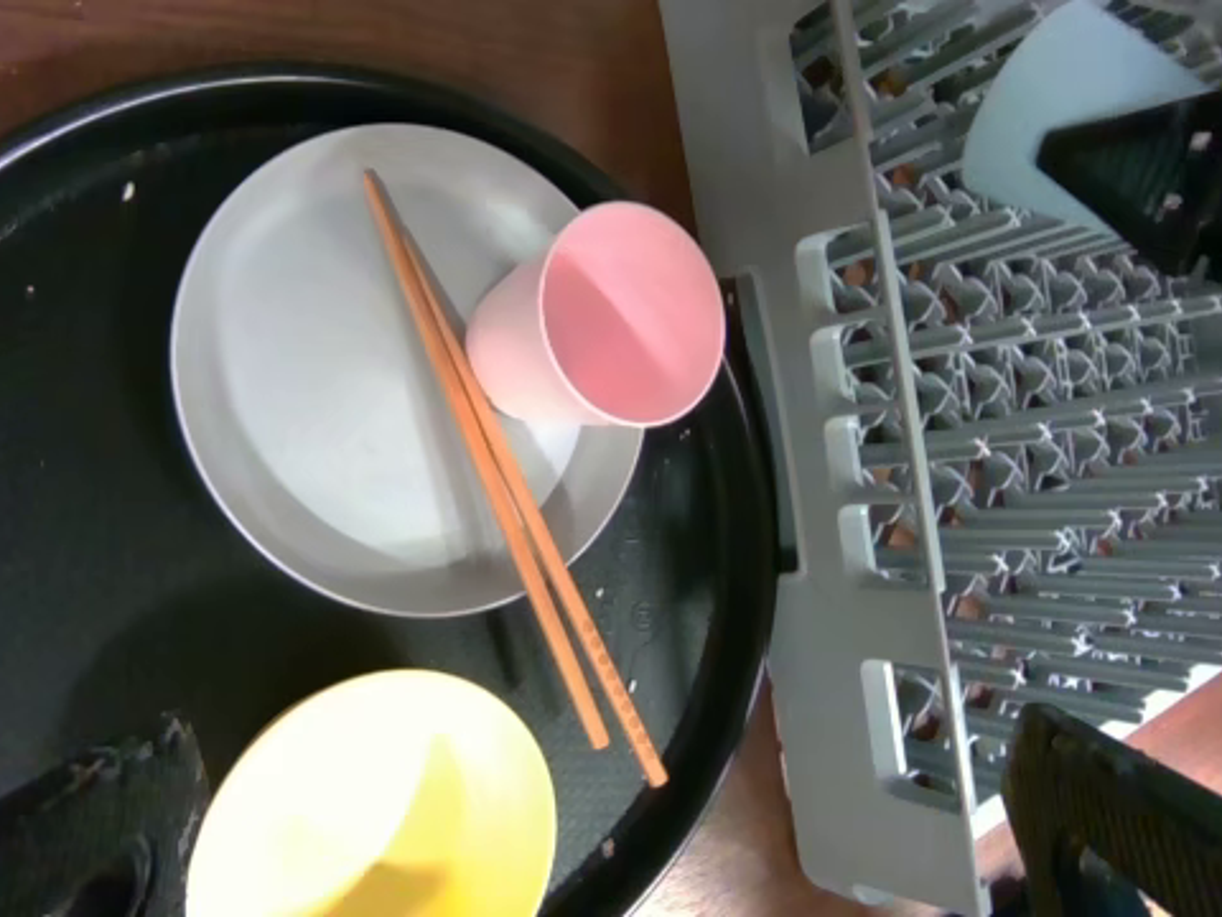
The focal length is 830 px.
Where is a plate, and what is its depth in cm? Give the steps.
Pixel: (316, 421)
Opposite edges: (327, 595), (395, 126)
Size in pixels = √((395 − 327)² + (595 − 126)²) = 474 px
Actual size ≈ 17.7 cm
Depth = focal length × actual size / size in pixels = 830 × 17.7 / 474 = 31.0 cm
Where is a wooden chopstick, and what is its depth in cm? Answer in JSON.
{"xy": [395, 233], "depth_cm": 32.2}
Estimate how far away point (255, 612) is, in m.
0.294
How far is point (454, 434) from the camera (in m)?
0.336
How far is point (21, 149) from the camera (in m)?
0.251
